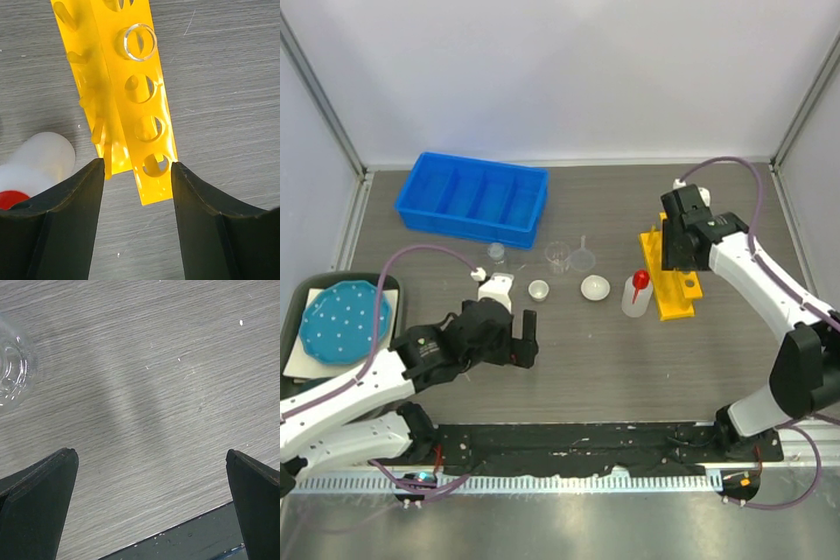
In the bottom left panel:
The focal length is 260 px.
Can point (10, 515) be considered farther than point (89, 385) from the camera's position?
No

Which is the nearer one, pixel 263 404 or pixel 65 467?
pixel 65 467

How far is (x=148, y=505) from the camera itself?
0.277 meters

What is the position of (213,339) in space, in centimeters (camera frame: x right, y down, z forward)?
(7.8, -8.5, 26.9)

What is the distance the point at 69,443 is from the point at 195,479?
0.454 feet

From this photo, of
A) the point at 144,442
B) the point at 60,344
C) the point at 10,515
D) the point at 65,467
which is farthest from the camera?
the point at 144,442

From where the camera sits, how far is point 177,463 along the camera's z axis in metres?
0.278

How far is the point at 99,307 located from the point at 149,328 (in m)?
0.051

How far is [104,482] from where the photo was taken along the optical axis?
267 millimetres

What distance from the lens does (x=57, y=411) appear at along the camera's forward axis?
25.2 centimetres

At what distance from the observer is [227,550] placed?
11.78 inches

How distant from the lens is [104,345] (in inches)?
9.95

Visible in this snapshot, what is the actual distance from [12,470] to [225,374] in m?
0.235

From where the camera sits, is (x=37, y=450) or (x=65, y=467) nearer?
(x=65, y=467)

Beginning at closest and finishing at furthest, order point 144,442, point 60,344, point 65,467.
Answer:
point 65,467 → point 60,344 → point 144,442

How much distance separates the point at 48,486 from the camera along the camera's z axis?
0.370 ft

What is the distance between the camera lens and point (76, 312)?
245mm

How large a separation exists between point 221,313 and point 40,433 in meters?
0.219

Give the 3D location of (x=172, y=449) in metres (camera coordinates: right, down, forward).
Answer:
(0.034, 0.031, 0.275)

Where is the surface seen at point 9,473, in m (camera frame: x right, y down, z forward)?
(-0.124, 0.051, 0.252)

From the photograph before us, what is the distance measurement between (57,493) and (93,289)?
19.8 centimetres

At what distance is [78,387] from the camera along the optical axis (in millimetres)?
253

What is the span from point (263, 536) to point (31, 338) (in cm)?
23.8
